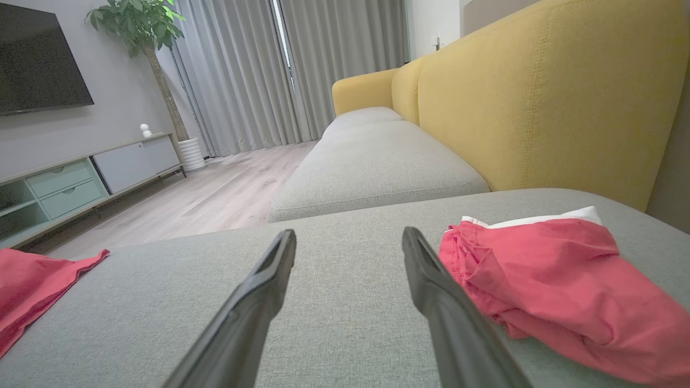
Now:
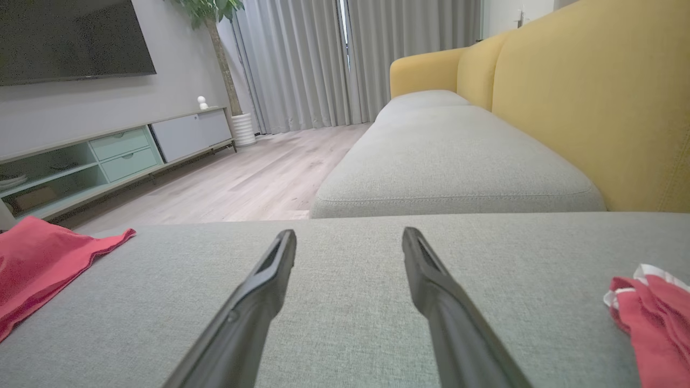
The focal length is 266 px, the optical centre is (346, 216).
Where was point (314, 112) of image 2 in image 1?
[263, 133]
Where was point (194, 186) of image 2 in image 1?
[145, 215]
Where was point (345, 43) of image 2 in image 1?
[287, 66]
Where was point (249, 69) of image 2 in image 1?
[193, 94]
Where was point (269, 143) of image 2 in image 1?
[220, 165]
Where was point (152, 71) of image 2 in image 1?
[89, 102]
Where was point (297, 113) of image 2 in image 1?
[247, 134]
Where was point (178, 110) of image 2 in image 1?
[120, 139]
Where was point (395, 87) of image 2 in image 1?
[338, 106]
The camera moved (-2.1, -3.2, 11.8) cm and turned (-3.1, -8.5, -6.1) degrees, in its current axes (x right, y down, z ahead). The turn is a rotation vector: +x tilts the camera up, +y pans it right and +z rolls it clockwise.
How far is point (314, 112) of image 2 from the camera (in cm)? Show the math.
Match in image 1: (263, 133)
Lens distortion: small
Corrected for the turn = (263, 133) rotated by (3.1, 8.5, 6.1) degrees = (313, 114)
Parallax in y = 114 - 112 = 2 px, too small to triangulate
Depth by eye ~ 360.5 cm
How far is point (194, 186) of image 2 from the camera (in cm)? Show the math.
Match in image 1: (145, 215)
Lens distortion: small
Corrected for the turn = (145, 215) rotated by (3.1, 8.5, 6.1) degrees = (202, 184)
Parallax in x = 202 - 194 = 8 px, too small to triangulate
Depth by eye ~ 200.3 cm
